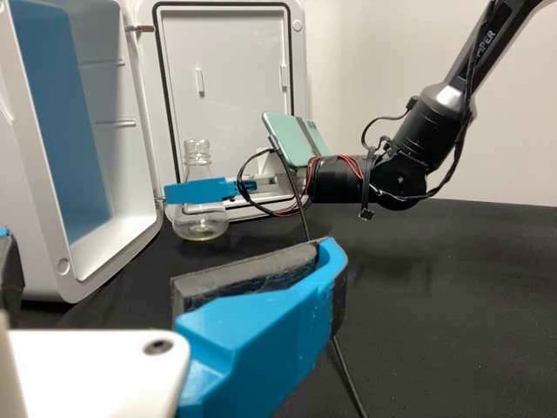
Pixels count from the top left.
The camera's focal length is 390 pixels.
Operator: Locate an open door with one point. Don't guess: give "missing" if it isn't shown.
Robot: (221,77)
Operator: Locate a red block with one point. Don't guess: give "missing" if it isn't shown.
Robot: missing
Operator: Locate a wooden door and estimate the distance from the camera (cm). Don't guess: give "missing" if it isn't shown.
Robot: missing
